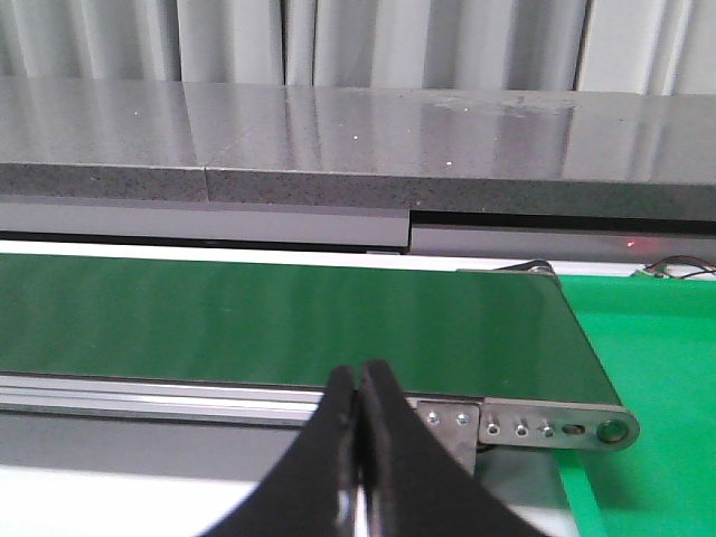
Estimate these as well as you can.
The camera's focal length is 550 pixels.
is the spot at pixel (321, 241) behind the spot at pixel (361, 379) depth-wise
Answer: Yes.
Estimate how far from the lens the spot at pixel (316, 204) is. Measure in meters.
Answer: ~0.593 m.
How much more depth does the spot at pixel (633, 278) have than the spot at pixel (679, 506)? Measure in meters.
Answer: ~0.190 m.
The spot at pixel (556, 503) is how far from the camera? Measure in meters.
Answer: ~0.317 m.
